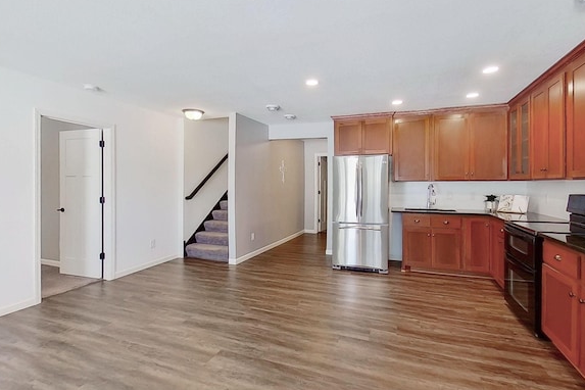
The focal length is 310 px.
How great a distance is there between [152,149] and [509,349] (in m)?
5.01

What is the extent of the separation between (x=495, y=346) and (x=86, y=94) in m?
5.05

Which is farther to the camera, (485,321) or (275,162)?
(275,162)

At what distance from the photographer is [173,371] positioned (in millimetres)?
2219

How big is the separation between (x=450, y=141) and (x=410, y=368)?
11.2ft

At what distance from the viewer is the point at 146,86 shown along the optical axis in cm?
359

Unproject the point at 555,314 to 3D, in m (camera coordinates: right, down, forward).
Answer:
(1.94, 0.88, 2.26)

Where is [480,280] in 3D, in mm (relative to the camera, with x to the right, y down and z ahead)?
(2511, 1134, 4108)

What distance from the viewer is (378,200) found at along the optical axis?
14.9ft

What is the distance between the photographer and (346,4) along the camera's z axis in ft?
6.13

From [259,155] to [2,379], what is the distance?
4276mm

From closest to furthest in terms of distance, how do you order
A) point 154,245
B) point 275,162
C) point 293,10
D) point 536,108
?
point 293,10, point 536,108, point 154,245, point 275,162

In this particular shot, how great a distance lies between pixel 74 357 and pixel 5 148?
7.23 feet

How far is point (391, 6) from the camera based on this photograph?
6.18 feet

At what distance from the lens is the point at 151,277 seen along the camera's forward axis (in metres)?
4.43

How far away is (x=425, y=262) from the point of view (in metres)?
4.43

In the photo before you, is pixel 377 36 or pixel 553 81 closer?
pixel 377 36

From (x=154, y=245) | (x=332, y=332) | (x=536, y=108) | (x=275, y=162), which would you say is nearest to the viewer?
(x=332, y=332)

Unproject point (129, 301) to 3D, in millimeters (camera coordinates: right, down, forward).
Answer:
(-1785, 1165, 3521)

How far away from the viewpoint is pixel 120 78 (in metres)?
3.32

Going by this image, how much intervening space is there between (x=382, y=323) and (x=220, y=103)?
3.41 meters

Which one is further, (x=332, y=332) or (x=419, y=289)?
(x=419, y=289)

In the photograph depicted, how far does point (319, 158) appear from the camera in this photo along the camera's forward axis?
26.4ft
